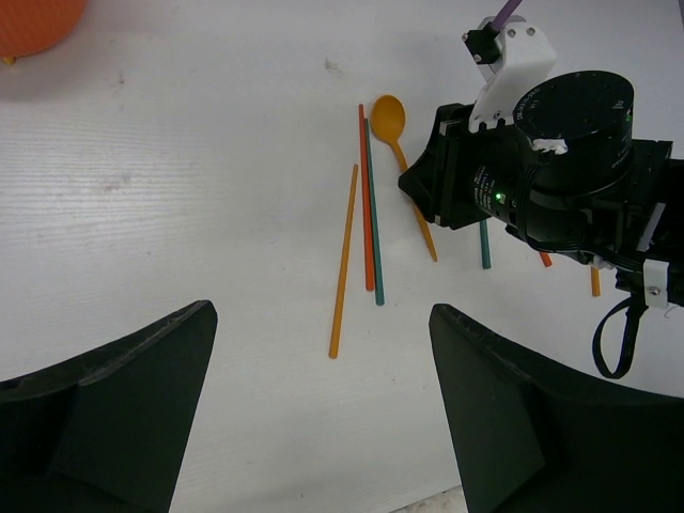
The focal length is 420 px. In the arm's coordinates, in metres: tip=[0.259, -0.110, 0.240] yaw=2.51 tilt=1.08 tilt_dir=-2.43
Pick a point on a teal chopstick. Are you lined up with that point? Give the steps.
Teal chopstick: at (371, 184)
Where the gripper would land if lowered straight down: (229, 318)
Offset right in the image ≈ 0.131 m
Offset up in the image ≈ 0.134 m
Image right, in the arm's axes = (cos(yaw), sin(yaw)) = (cos(2.51), sin(2.51)) = (-0.807, 0.590)
Image up, in the arm's axes = (-sin(yaw), cos(yaw)) = (-0.590, -0.807)
Move = offset right × image right + offset up × image up = 0.131 × (-0.807, 0.590) + 0.134 × (-0.590, -0.807) = (-0.185, -0.031) m
Goal = tip + move = (0.259, -0.110) + (-0.185, -0.031) = (0.074, -0.141) m
Length of the move = √((-0.185)² + (-0.031)²) = 0.188 m
Lined up (within 0.02 m)? 0.188 ≥ 0.02, so no
